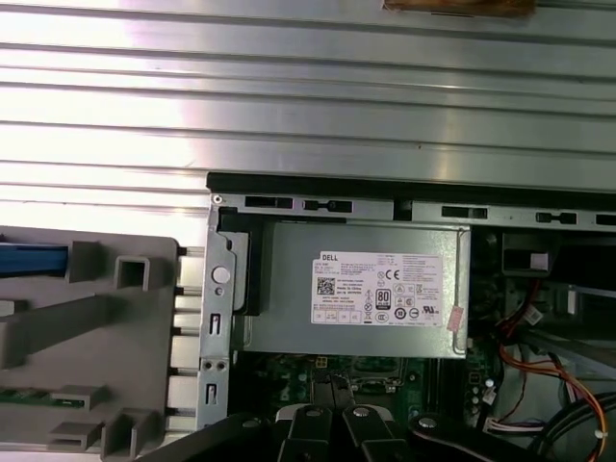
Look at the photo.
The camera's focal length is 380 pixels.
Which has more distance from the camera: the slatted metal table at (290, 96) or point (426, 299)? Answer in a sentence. As for point (426, 299) and the slatted metal table at (290, 96), the farther away is the slatted metal table at (290, 96).
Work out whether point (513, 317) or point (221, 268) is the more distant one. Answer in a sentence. Measured from the camera, the farther of point (513, 317) and point (221, 268) is point (513, 317).
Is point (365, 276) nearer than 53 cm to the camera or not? yes
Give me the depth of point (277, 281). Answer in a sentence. From where the picture was taken, point (277, 281) is about 21.9 cm away.
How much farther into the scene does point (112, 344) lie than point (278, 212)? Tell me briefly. Relative to point (278, 212), point (112, 344) is further back by 15.4 cm.
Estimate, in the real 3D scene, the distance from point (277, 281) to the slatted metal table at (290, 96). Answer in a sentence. The straight-line distance between point (277, 281) and the slatted metal table at (290, 96) is 23.3 cm.
